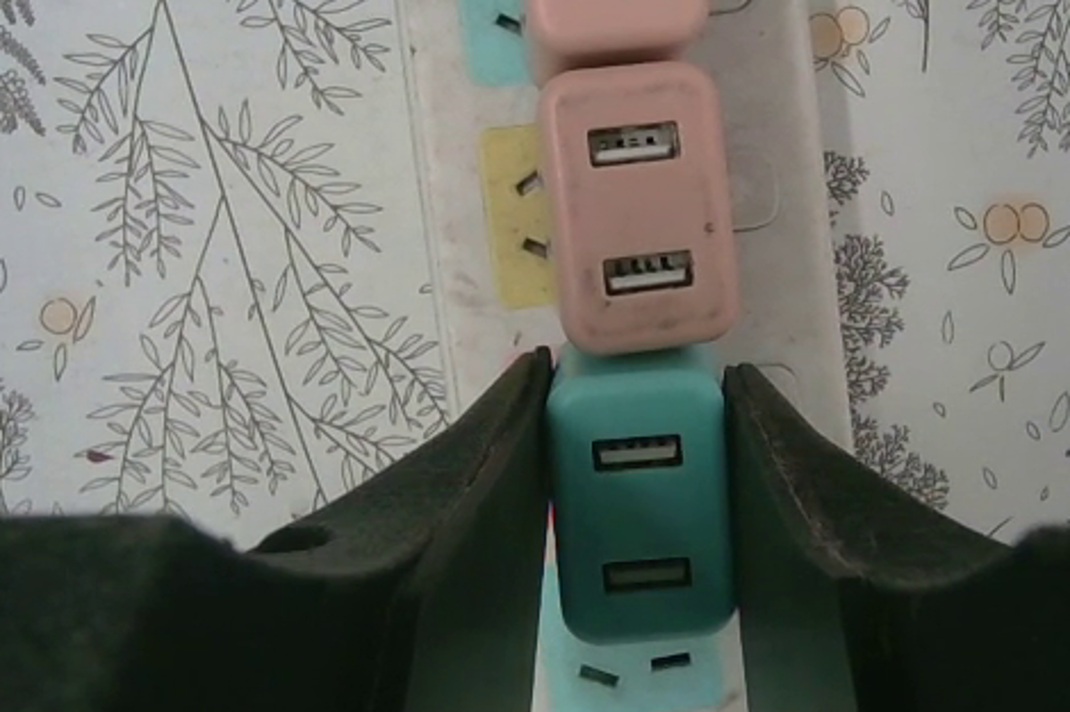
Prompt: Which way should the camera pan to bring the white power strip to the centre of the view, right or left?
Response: right

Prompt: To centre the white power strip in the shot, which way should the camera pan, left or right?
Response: right

